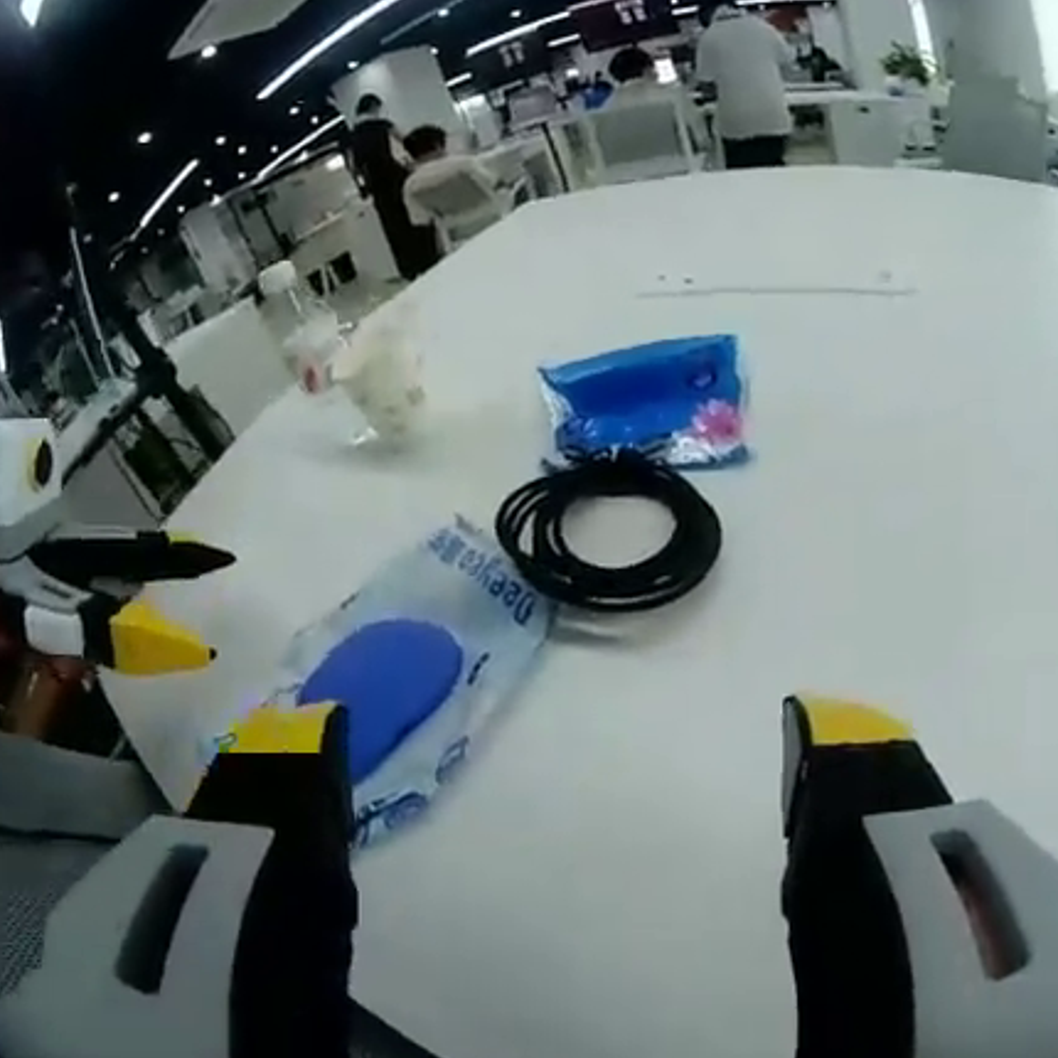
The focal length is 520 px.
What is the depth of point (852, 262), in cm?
42.9
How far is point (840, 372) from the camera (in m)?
0.31
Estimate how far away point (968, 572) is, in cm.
18.4
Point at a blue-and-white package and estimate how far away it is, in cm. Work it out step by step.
Pixel: (665, 399)
Endpoints: (551, 416), (744, 398)
Span in the image = √((744 - 551)² + (416 - 398)²) = 194 px
Physical span ≈ 12.1 cm
Depth = focal length × physical span / span in the image = 520 × 12.1 / 194 = 32.4 cm
